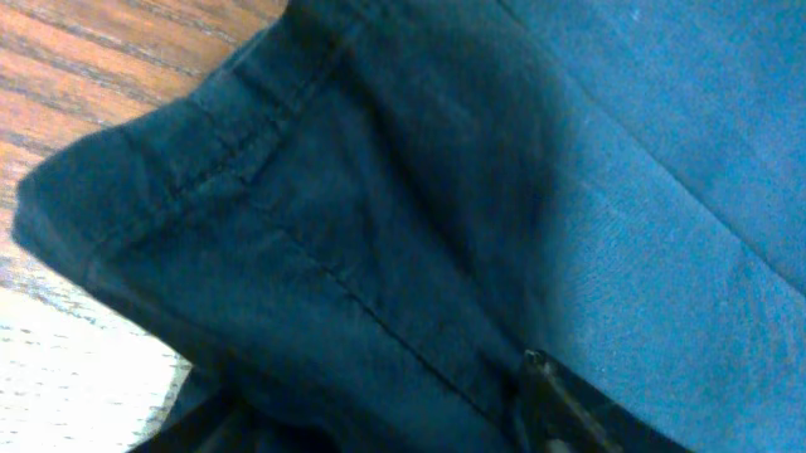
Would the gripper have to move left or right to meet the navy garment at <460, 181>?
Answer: Right, no doubt.
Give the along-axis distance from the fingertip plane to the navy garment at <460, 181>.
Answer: About 5.2 centimetres along the axis.
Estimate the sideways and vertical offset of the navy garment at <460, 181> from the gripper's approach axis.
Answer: Go 1.8 centimetres to the right and 2.8 centimetres up.
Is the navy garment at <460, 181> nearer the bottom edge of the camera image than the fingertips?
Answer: No.
